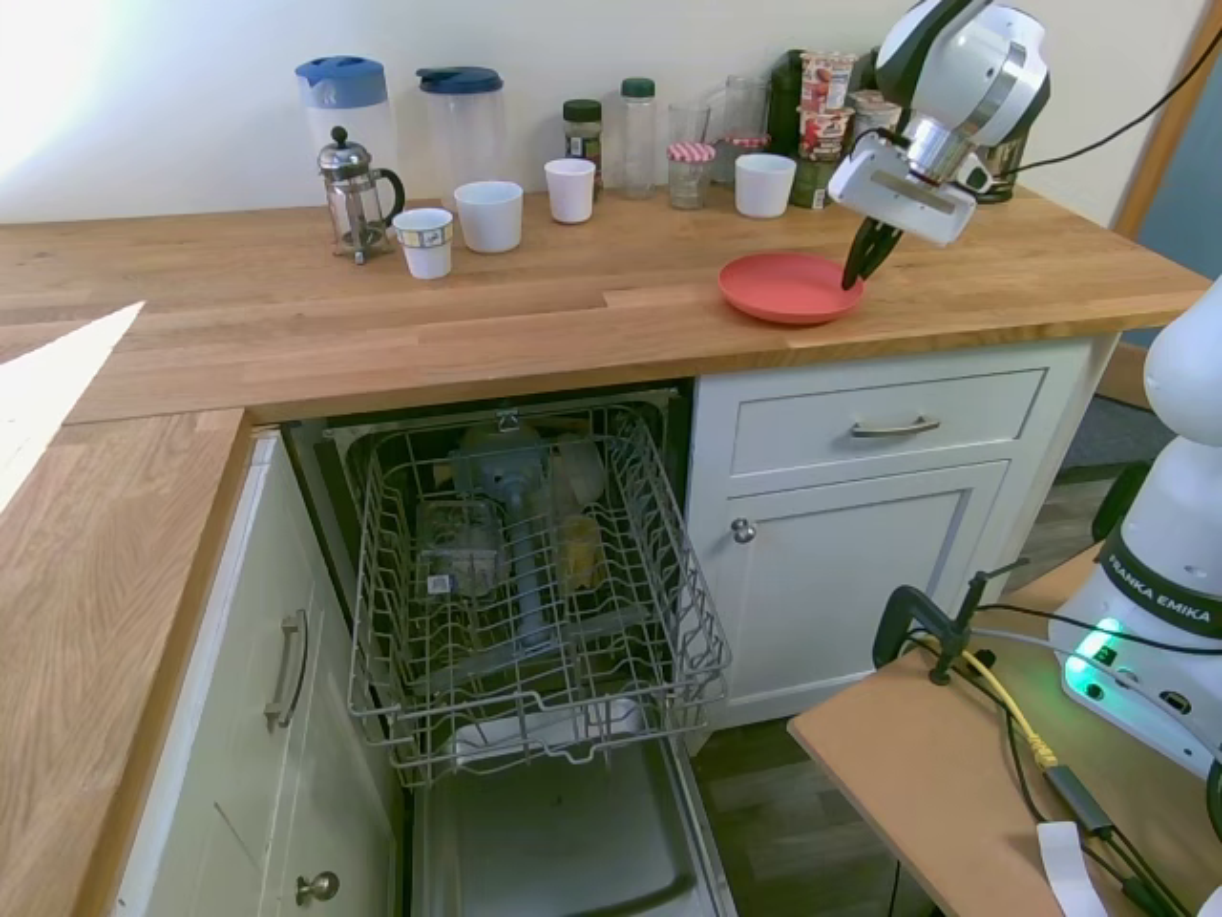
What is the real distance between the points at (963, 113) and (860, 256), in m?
0.23
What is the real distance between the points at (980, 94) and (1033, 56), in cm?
6.4
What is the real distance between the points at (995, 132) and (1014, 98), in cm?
3.7
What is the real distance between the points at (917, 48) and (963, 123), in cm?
10.0
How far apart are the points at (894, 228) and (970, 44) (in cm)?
24.4
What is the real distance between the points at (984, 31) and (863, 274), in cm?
30.9
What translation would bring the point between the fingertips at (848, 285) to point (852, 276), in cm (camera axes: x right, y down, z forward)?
-0.2, -0.8, -2.1
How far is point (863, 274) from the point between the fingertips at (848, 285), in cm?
2.7
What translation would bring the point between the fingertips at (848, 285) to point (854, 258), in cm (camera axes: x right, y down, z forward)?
0.0, -3.1, -2.4
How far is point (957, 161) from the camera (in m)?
0.88
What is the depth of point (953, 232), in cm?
96.9
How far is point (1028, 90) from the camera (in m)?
0.75
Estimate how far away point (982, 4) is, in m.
0.68
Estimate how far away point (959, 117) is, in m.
0.78
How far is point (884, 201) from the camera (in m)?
0.93
